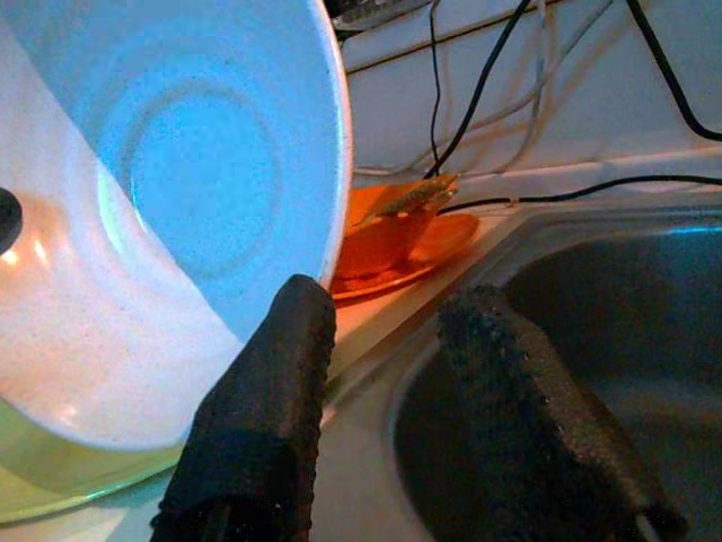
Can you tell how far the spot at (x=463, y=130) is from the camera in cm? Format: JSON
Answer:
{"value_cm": 47.0}
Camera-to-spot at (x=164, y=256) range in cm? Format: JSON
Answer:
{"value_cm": 17.7}
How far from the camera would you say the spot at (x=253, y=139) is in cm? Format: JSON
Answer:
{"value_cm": 15.4}
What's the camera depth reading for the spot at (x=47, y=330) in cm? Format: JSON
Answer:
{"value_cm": 16.2}
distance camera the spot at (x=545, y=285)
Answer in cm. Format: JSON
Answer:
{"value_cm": 37.0}
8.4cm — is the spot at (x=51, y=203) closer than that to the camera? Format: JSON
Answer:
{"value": false}
